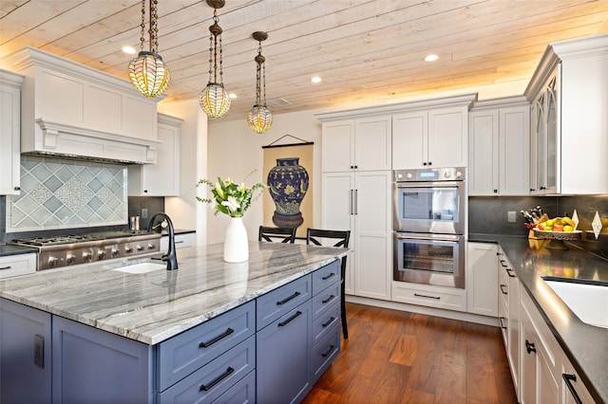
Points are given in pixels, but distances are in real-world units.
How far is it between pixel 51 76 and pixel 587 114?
161 inches

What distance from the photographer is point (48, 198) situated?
10.7 ft

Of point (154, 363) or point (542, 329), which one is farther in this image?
point (542, 329)

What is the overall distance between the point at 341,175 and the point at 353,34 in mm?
1819

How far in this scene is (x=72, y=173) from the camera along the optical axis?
3.46 metres

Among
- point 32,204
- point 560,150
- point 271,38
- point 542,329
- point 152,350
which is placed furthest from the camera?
point 32,204

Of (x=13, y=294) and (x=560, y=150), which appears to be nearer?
(x=13, y=294)

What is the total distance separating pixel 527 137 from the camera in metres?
3.34

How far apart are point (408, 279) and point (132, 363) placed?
10.3ft

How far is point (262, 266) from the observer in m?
1.99

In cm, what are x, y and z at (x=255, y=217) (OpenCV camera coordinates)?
(-79, 25, 514)

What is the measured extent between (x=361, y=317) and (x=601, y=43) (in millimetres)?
3014

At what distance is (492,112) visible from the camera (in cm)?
346

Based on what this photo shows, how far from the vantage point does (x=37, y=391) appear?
52.2 inches

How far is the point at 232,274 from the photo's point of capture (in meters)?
1.76

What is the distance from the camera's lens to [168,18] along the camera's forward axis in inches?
89.5

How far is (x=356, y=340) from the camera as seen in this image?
116 inches

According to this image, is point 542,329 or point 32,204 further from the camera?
point 32,204

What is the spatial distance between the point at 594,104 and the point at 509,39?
0.86 meters

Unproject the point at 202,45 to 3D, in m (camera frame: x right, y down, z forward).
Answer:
(-0.86, -1.32, 2.70)

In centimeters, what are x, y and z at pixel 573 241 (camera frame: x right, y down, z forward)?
(234, 34, 277)

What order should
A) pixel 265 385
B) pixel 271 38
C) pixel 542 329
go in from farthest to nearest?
1. pixel 271 38
2. pixel 265 385
3. pixel 542 329

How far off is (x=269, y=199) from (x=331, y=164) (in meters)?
1.35
